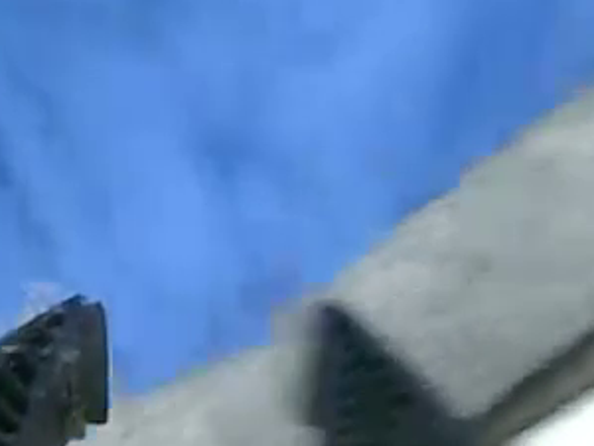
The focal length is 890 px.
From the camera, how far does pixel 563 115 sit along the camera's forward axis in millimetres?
227

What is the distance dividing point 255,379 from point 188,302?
0.03 meters

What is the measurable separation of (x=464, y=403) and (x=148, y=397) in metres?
0.08

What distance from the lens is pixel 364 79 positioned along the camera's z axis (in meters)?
0.21

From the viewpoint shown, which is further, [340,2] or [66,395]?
[340,2]

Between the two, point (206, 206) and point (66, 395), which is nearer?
point (66, 395)

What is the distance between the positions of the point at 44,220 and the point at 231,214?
0.143 feet

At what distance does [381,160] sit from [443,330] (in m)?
0.05

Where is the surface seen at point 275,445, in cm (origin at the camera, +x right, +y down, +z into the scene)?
(-0.6, 5.6, 22.8)

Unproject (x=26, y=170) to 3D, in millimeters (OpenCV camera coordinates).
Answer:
(-60, -12, 194)

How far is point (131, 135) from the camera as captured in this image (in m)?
0.20

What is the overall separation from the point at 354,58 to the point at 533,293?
0.253 feet

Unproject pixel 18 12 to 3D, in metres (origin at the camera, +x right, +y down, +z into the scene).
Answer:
(-0.059, -0.045, 0.185)

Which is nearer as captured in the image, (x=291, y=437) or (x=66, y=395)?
(x=66, y=395)

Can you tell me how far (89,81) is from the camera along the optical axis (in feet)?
0.63

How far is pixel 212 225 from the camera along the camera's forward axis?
0.686ft

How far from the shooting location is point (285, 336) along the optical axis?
221mm

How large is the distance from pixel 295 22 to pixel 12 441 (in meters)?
0.13

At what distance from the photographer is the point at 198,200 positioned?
0.21 m

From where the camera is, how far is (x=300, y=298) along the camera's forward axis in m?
0.22

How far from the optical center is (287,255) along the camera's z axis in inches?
8.49
